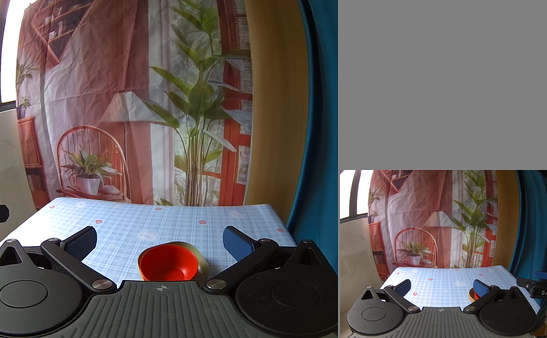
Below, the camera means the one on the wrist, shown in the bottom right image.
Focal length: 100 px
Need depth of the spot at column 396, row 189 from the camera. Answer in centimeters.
The spot at column 396, row 189 is at a depth of 58.0 cm.
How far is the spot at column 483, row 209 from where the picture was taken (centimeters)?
Relative to the camera, the spot at column 483, row 209 sits at a depth of 61.1 cm.
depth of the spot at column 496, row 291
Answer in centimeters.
The spot at column 496, row 291 appears at a camera distance of 7.9 cm.
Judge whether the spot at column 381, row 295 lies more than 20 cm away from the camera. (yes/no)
No.
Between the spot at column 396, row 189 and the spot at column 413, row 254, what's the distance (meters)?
The Euclidean distance from the spot at column 396, row 189 to the spot at column 413, row 254 measures 0.582 m.
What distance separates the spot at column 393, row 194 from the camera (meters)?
The distance from the camera to the spot at column 393, row 194 is 0.598 m.
